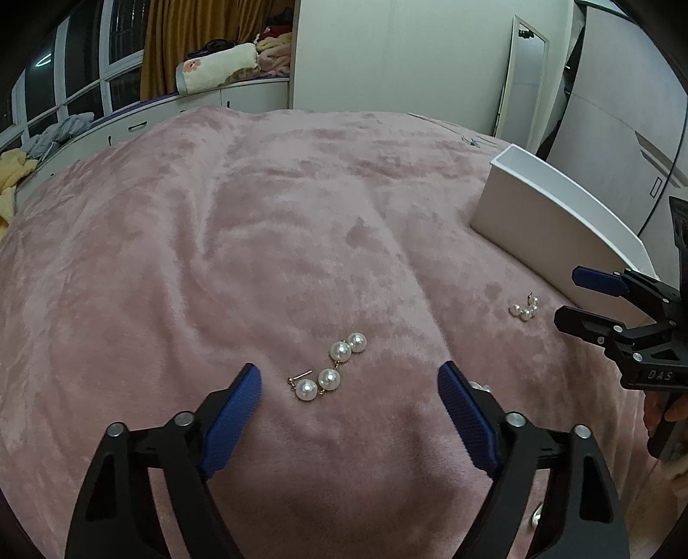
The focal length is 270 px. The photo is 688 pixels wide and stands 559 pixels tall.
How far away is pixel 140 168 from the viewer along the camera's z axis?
0.209 metres

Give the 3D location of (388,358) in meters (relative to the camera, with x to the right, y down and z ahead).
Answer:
(0.025, 0.038, 0.157)

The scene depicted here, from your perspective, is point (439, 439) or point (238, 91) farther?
point (238, 91)

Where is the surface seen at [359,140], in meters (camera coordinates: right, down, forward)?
(0.022, -0.277, 0.413)

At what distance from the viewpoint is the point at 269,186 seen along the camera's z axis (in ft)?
0.831

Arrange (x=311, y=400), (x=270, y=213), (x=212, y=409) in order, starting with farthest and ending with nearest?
(x=270, y=213) > (x=311, y=400) > (x=212, y=409)

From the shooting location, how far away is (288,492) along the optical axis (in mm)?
99

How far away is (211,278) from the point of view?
0.170 metres

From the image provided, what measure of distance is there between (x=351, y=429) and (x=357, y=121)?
614mm

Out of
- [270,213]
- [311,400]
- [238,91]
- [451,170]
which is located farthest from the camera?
[238,91]

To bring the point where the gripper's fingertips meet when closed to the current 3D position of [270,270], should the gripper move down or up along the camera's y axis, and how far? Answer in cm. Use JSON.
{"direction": "up", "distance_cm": 5.3}

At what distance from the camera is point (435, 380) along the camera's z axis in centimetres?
15.8

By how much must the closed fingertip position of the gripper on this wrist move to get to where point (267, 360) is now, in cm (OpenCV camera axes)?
(-4.4, 0.1, 0.9)

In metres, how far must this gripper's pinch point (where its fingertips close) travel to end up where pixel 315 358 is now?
0.023

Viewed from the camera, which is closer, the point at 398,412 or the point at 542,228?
the point at 398,412

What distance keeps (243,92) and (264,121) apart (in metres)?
0.954

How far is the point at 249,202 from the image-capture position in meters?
0.235

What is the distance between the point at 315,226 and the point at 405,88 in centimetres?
126.6

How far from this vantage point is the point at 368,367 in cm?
15.0

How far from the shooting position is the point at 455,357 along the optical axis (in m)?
0.178

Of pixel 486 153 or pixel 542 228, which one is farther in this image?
pixel 486 153

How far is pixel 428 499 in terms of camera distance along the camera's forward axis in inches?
4.19

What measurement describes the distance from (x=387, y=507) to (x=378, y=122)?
67.0 centimetres

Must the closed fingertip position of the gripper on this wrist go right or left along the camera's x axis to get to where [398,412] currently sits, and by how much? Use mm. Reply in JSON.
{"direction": "right", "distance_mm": 29}

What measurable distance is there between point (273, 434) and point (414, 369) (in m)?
0.093

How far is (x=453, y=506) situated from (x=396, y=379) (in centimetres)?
8.9

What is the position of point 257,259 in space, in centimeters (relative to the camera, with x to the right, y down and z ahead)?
(-6.5, -2.7, 18.5)
